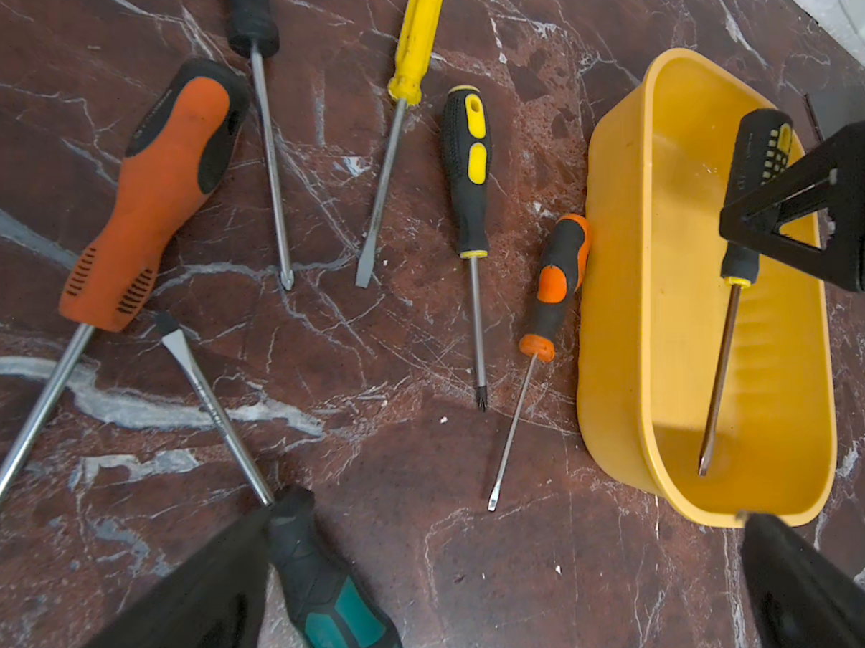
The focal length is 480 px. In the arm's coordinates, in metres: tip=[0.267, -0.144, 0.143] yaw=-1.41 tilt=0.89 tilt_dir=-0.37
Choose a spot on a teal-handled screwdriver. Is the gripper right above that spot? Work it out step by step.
Teal-handled screwdriver: pixel (337, 608)
Going straight down, the gripper lands at: (334, 468)
Gap right in the picture ≈ -0.001 m
Gap up in the picture ≈ -0.041 m
Picture right, in the arm's axes = (cos(yaw), sin(yaw)) = (cos(-1.41), sin(-1.41)) = (0.160, -0.987)
Picture up, in the arm's axes = (-sin(yaw), cos(yaw)) = (0.987, 0.160)
Move = gap right × picture right + gap up × picture up = -0.001 × (0.160, -0.987) + (-0.041) × (0.987, 0.160) = (-0.041, -0.006) m
Goal = tip + move = (0.267, -0.144) + (-0.041, -0.006) = (0.226, -0.150) m
Distance to move = √((-0.041)² + (-0.006)²) = 0.041 m
Lined up (within 0.02 m)? 0.041 ≥ 0.02, so no
